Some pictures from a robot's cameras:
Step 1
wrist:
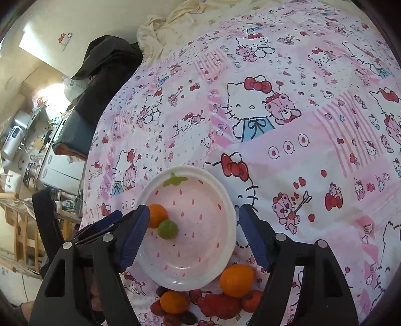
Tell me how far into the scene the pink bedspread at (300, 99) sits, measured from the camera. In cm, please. 17.1cm
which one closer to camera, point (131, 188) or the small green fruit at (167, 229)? the small green fruit at (167, 229)
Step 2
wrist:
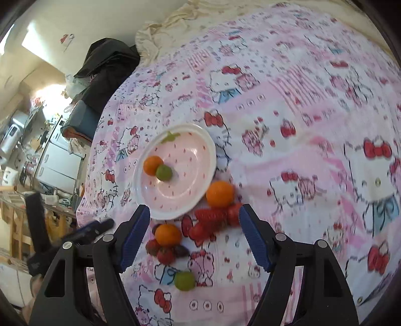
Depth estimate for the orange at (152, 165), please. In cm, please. 30.5cm
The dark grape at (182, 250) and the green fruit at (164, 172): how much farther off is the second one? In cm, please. 8.4cm
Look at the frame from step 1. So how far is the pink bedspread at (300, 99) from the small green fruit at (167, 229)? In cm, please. 28.2cm
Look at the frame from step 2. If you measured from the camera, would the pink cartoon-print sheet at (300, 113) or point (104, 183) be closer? the pink cartoon-print sheet at (300, 113)
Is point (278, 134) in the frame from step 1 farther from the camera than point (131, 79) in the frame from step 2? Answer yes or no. no
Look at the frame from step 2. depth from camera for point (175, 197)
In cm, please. 28.7cm
